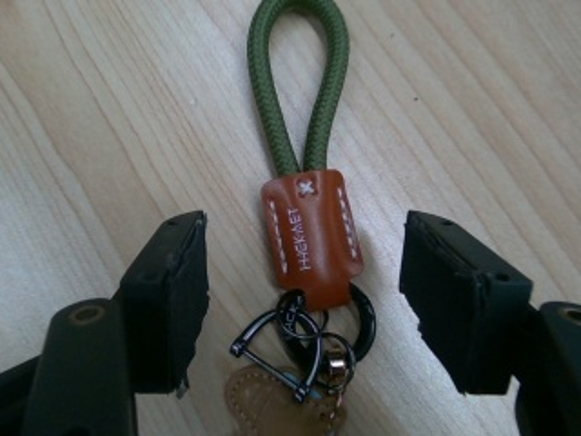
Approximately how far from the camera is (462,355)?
0.073 m

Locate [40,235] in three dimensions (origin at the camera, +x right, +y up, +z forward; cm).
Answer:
(-7.8, -0.5, 11.9)

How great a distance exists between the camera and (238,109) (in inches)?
5.09

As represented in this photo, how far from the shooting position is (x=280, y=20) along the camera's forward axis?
0.135 metres

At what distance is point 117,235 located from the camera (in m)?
0.121

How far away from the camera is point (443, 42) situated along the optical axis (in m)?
0.138

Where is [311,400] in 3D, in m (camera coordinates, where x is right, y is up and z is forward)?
(0.006, -0.052, 0.113)

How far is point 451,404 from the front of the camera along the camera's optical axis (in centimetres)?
12.1

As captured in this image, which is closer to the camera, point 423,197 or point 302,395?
point 302,395

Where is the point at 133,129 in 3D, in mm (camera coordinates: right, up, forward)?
(-51, 29, 126)

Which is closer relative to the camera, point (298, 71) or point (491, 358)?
point (491, 358)

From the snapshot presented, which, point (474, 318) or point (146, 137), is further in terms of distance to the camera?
point (146, 137)

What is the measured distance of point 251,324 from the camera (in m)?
0.119

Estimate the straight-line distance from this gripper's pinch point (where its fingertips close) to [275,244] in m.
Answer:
0.008

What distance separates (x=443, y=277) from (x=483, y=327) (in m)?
0.012

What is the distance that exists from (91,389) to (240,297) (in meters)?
0.071

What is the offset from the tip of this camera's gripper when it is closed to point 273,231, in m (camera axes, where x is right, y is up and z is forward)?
(-0.009, 0.002, 0.003)

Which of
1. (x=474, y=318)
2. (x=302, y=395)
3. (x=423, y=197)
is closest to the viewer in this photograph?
(x=474, y=318)

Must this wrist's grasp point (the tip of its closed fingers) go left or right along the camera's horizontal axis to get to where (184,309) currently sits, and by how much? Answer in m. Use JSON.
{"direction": "left", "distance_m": 0.024}

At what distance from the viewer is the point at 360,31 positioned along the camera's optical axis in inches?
5.38

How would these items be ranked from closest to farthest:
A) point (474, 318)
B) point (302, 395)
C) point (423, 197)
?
point (474, 318), point (302, 395), point (423, 197)

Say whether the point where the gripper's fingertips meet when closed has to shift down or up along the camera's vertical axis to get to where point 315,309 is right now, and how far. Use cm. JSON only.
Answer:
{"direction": "down", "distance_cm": 2.0}

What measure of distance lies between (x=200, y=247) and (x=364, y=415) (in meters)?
0.073

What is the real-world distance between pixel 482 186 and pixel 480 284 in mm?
73

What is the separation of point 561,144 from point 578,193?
1.7 centimetres

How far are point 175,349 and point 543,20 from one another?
0.161 meters

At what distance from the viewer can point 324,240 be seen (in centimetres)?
11.3
